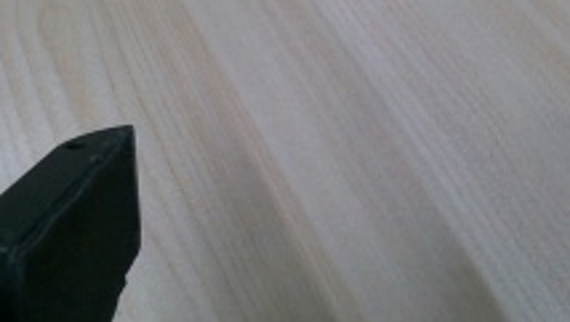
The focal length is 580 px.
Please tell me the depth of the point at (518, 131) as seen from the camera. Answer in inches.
6 in

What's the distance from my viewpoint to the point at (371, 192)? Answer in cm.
14 cm

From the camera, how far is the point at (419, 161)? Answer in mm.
143 mm

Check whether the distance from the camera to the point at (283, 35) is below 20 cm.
yes

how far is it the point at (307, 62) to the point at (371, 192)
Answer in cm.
4 cm

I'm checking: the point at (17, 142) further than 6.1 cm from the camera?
yes

